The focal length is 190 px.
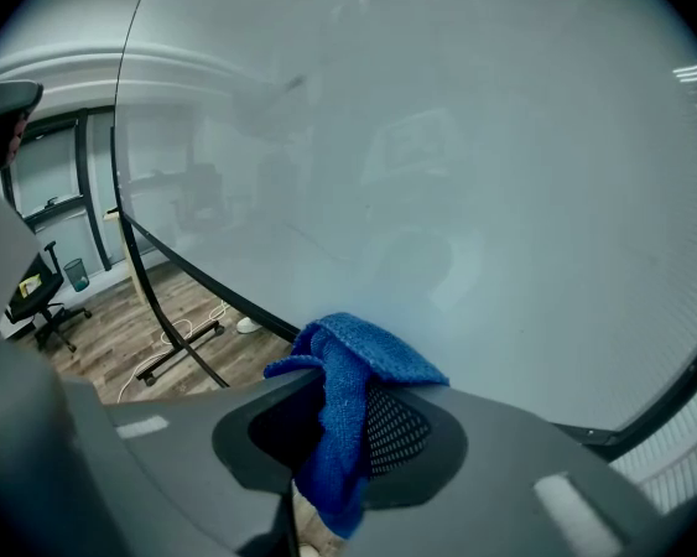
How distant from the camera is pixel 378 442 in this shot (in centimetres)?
7.7

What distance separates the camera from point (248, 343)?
92.8 centimetres

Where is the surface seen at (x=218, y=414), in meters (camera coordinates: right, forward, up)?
(-0.045, 0.048, -0.047)

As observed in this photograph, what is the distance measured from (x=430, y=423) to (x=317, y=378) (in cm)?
5.8

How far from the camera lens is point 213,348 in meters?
0.853

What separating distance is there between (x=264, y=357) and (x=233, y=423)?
3.232 feet

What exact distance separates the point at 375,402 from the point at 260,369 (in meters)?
0.937

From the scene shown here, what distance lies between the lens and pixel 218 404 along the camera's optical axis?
0.053 metres

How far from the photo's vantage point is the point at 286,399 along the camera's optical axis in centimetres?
6.8

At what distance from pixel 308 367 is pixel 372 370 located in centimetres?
3.5

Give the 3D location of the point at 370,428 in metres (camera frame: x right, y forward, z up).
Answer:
(0.012, 0.085, -0.082)

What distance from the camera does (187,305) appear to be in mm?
1082

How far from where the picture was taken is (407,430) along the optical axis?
0.196 ft

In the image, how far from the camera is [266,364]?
845 millimetres

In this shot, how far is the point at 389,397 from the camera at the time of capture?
0.075m

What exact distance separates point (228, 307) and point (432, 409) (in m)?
1.374

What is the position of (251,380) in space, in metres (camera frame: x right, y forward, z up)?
(-0.455, 0.759, -0.479)

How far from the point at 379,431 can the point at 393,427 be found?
1.4cm
